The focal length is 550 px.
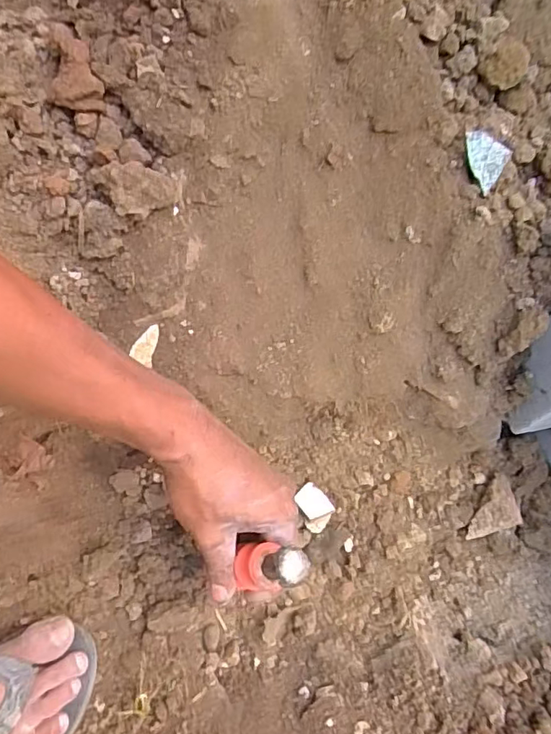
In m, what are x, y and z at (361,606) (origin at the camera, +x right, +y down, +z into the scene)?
(0.078, 0.218, 0.496)

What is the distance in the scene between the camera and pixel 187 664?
1.491 ft

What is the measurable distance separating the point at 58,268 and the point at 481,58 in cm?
34.8

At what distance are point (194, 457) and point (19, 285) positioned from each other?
0.14 m

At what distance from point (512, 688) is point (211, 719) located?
247 mm

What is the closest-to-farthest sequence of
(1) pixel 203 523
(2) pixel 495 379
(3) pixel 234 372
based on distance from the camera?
(1) pixel 203 523 → (3) pixel 234 372 → (2) pixel 495 379

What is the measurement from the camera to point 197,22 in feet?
1.16

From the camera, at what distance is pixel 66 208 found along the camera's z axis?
1.196 feet

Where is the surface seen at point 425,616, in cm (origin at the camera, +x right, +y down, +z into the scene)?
(13.5, 22.4, 49.0)

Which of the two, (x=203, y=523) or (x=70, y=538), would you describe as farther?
(x=70, y=538)

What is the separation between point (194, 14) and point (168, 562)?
426 mm

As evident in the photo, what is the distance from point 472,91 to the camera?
424 millimetres

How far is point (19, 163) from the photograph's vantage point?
35.0cm

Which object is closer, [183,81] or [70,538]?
[183,81]

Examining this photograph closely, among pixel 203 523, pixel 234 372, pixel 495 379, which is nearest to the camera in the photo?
pixel 203 523

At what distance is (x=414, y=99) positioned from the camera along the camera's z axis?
39.6 cm

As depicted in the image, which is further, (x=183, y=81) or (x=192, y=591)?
(x=192, y=591)

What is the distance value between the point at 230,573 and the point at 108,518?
14.8 centimetres

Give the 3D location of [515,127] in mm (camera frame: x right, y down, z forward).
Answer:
(198, -197, 449)

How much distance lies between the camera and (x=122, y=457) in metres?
0.47

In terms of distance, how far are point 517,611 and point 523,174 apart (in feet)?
1.28

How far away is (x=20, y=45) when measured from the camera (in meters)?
0.36

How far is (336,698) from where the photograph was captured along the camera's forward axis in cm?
43.7
